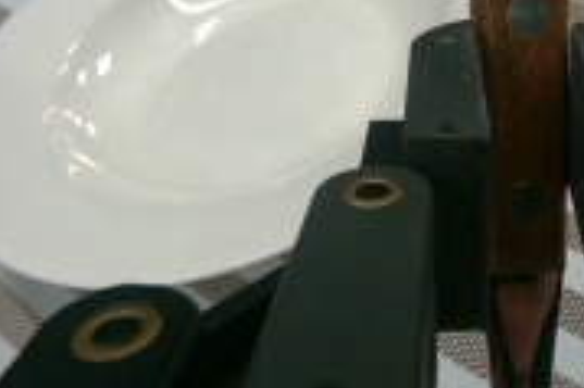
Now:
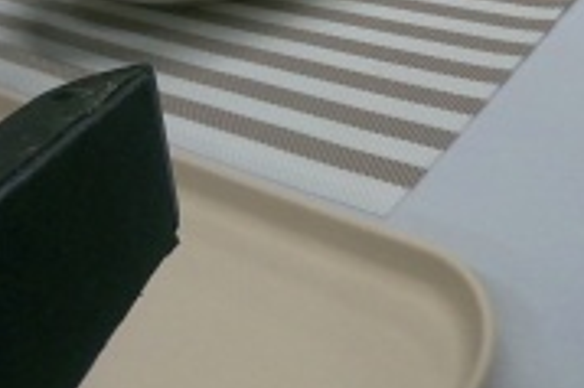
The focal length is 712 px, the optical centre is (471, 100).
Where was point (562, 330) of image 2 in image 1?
out of view
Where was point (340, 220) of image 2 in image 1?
out of view
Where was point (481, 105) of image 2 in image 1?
out of view
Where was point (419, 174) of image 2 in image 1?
out of view
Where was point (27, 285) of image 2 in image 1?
on the gripper
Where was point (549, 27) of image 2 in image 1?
out of view
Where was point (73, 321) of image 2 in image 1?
on the gripper
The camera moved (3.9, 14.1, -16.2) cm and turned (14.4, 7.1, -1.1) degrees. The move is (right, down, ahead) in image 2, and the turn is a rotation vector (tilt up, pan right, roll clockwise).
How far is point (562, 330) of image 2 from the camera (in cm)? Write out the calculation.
In image 1: out of view, so can't triangulate
Depth by eye ~ 18.8 cm
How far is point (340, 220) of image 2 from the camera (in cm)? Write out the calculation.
In image 1: out of view, so can't triangulate
Depth by eye ~ 21.2 cm
